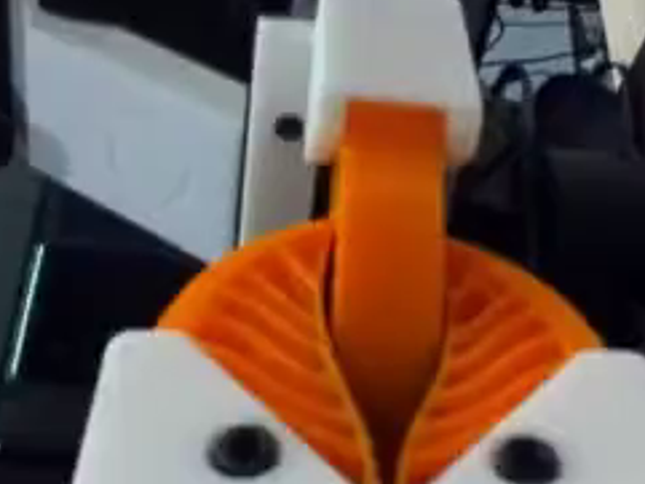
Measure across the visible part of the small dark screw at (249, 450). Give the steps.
Actual size ≈ 1.0 cm
Edges: (210, 450), (279, 450)
Size in the image = 279 - 210 = 69 px
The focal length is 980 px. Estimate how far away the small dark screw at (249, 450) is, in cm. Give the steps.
Depth = focal length * actual size / size in the image = 980 * 1.0 / 69 = 14.2 cm
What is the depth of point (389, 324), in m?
0.166
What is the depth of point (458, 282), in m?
0.170
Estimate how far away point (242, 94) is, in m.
0.290
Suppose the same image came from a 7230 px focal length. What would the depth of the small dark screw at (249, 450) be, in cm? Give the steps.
Depth = focal length * actual size / size in the image = 7230 * 1.0 / 69 = 104.8 cm
